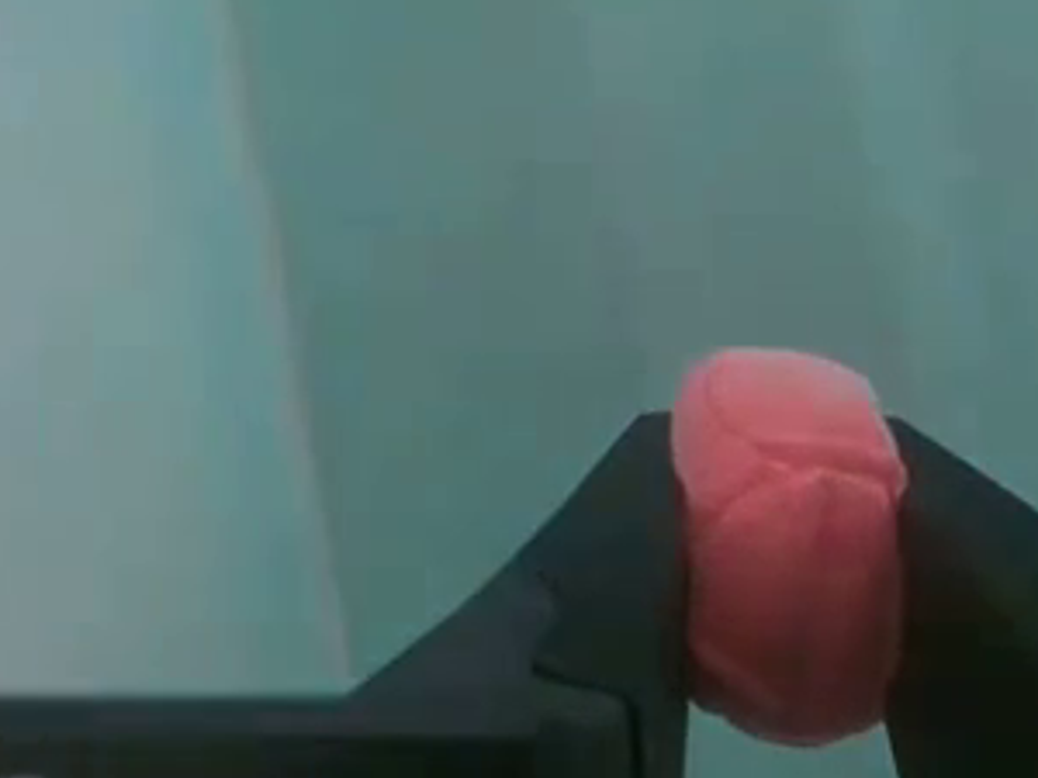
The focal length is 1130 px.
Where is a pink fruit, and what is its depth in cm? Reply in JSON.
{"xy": [787, 541], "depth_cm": 8.6}
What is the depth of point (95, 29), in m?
0.153
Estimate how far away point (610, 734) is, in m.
0.060
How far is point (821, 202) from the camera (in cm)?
14.6
